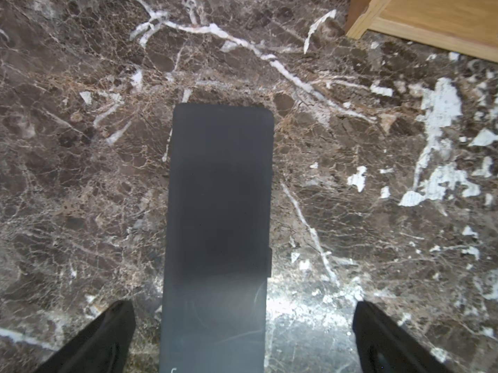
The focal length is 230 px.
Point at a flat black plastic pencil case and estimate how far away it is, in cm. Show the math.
Pixel: (219, 196)
Endpoints: (165, 246), (271, 251)
Apparent span = sqrt((271 - 165)**2 + (251 - 246)**2) = 106 px
True span ~ 6.8 cm
Distance from the camera = focal length * true span / apparent span = 230 * 6.8 / 106 = 14.8 cm
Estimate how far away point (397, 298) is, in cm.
18.3
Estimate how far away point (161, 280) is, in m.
0.176
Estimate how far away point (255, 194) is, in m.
0.154
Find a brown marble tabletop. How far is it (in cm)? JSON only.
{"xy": [23, 154], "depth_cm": 17.5}
